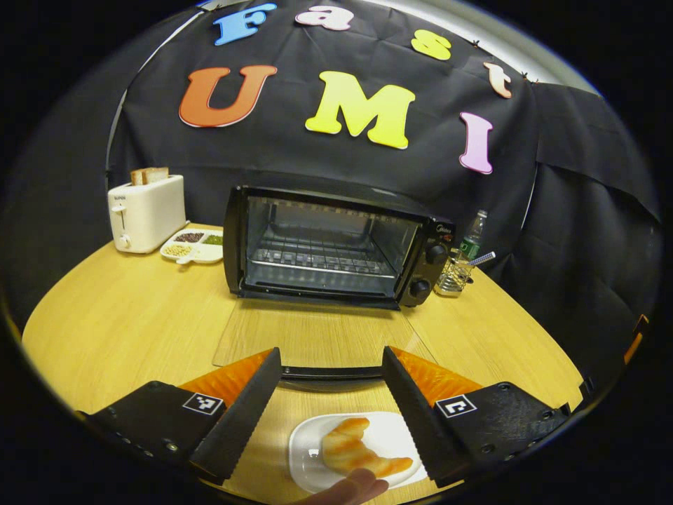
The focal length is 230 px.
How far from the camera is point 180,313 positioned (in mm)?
245

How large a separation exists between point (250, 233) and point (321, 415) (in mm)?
268

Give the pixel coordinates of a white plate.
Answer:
(313, 459)

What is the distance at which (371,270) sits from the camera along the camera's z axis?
0.37 metres

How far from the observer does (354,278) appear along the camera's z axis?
353 mm

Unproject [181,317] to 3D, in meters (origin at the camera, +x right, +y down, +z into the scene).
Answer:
(-0.210, 0.098, 0.238)

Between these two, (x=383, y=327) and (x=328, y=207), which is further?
(x=383, y=327)

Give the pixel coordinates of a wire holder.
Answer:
[453,274]

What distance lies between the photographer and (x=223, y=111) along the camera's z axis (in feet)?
1.52

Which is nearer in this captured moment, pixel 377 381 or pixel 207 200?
pixel 377 381

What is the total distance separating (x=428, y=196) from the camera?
67.2cm

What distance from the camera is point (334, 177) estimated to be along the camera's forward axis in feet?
2.00

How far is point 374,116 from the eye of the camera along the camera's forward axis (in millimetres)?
558

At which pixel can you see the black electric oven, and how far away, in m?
[333,245], 0.465 m

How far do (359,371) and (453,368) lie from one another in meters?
0.14

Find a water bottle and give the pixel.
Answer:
[470, 238]

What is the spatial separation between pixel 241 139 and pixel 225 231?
1.429 feet

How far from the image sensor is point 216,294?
0.30 meters

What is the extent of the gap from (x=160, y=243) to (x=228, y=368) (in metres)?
0.44

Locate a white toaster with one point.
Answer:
(146, 212)

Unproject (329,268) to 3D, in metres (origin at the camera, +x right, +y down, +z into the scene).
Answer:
(-0.011, 0.029, 0.357)

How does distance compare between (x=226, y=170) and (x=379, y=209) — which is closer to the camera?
(x=379, y=209)

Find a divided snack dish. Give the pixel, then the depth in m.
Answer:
(193, 246), 0.396 m
